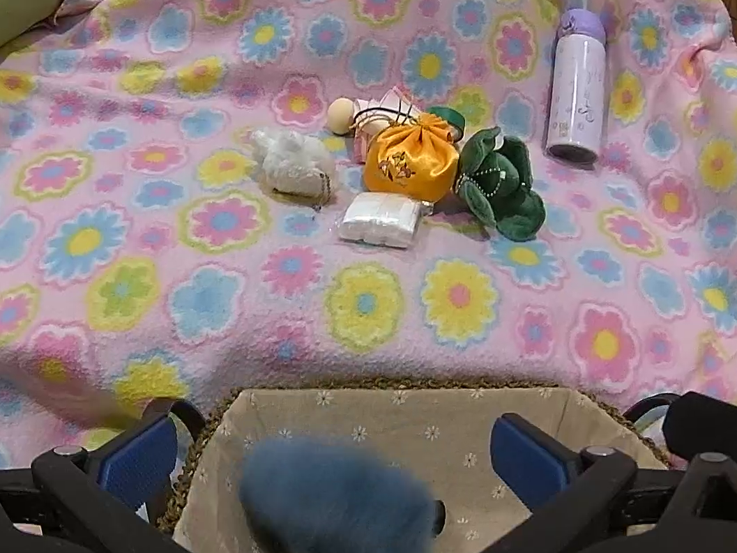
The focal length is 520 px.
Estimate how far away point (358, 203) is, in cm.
37.1
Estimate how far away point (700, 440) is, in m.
0.11
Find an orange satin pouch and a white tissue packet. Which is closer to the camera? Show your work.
Orange satin pouch: at (411, 160), depth ≈ 39.7 cm
White tissue packet: at (385, 220), depth ≈ 35.2 cm
Depths: 35.2 < 39.7
Closer to the camera: white tissue packet
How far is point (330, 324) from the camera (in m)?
0.32
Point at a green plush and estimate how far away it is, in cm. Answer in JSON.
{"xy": [493, 178], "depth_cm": 38.2}
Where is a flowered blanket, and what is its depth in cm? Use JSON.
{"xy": [86, 248], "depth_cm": 34.0}
